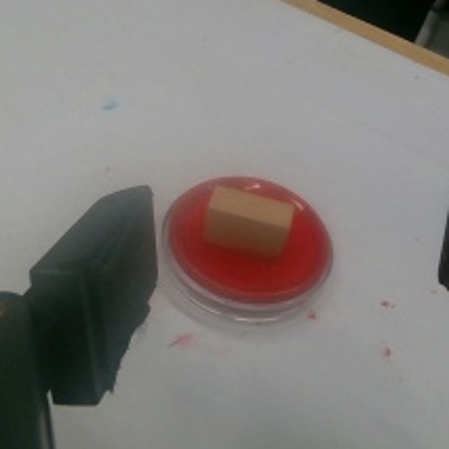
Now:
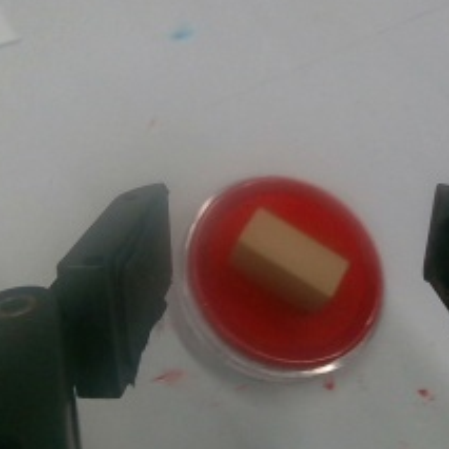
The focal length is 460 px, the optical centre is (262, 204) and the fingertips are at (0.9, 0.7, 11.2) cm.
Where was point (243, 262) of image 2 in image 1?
[215, 227]
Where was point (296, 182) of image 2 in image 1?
[237, 175]
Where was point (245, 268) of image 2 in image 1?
[217, 237]
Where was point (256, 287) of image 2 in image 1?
[230, 249]
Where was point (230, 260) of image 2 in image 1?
[205, 235]
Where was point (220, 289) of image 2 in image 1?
[204, 258]
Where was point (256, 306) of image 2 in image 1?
[235, 262]
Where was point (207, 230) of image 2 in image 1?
[179, 215]
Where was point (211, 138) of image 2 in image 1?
[160, 166]
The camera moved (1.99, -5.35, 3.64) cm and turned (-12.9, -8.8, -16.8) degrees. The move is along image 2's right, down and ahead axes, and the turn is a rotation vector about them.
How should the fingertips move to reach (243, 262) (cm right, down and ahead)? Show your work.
In image 1: (215, 227)
Lens distortion: small
Corrected for the turn = (215, 227) rotated by (12.9, 8.8, 16.8) degrees = (296, 120)
Shift in y = 120 - 262 = -142 px
Pixels from centre = 120 - 204 = -84 px
Depth = (focal length × move down - pixels from centre × move ahead) / shift = (460 × (-5.35) - (-84) × 3.64) / (-142) = (-2461 - (-305.76)) / (-142) = -2155.24 / (-142) = 15.2 cm
Right of the camera = (x - centre x) × depth / focal length = (243 - 262) × 15.2 / 460 = -0.6 cm
Down from the camera = (y - centre y) × depth / focal length = (262 - 204) × 15.2 / 460 = 1.9 cm
From the fingertips = (right, down, depth) - fingertips = (-0.6, 1.9, 15.2) - (0.9, 0.7, 11.2) = (-1.5, 1.2, 4.0) cm
Would the fingertips close on that exact spot? no
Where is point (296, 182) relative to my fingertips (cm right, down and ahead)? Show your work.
In image 1: (237, 175)
Lens distortion: small
Corrected for the turn = (237, 175) rotated by (12.9, 8.8, 16.8) degrees = (333, 73)
Shift in y = 73 - 182 = -109 px
Pixels from centre = 73 - 204 = -131 px
Depth = (focal length × move down - pixels from centre × move ahead) / shift = (460 × (-5.35) - (-131) × 3.64) / (-109) = (-2461 - (-476.84)) / (-109) = -1984.16 / (-109) = 18.2 cm
Right of the camera = (x - centre x) × depth / focal length = (296 - 262) × 18.2 / 460 = 1.3 cm
Down from the camera = (y - centre y) × depth / focal length = (182 - 204) × 18.2 / 460 = -0.9 cm
From the fingertips = (right, down, depth) - fingertips = (1.3, -0.9, 18.2) - (0.9, 0.7, 11.2) = (0.4, -1.6, 7.0) cm
Would the fingertips close on that exact spot? no
